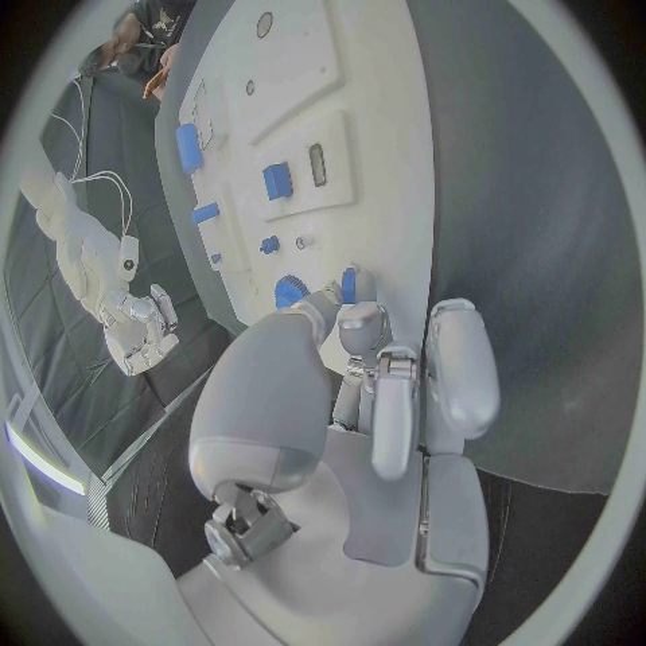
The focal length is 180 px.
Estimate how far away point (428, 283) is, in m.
0.115
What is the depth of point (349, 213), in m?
0.126
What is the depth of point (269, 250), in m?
0.186
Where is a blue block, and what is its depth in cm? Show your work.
Location: (276, 178)
Edge pixels: (274, 164), (281, 197)
Size in the image = √((281 - 274)² + (197 - 164)²) = 34 px
Actual size ≈ 2.3 cm
Depth = focal length · actual size / size in the image = 180 · 2.3 / 34 = 12.2 cm
